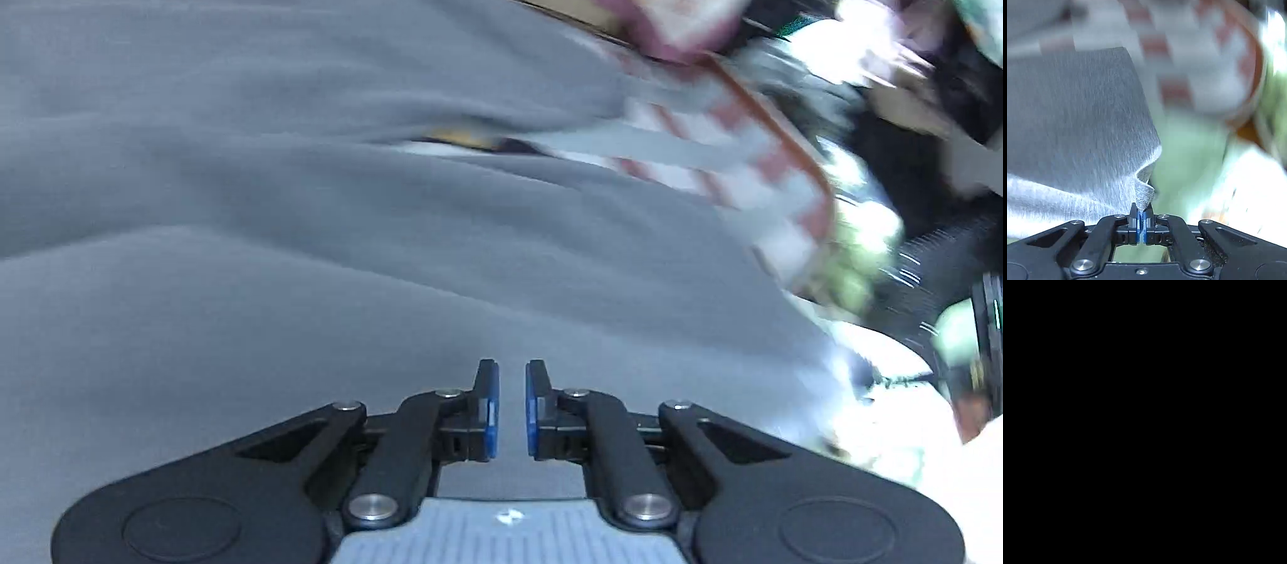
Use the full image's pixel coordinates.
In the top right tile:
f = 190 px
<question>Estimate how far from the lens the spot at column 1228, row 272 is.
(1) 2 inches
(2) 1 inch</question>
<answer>(1)</answer>
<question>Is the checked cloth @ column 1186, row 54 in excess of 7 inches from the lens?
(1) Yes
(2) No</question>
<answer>(1)</answer>
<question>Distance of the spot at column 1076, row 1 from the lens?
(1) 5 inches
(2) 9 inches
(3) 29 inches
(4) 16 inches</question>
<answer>(4)</answer>
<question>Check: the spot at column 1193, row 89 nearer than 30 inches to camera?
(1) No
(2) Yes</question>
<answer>(2)</answer>
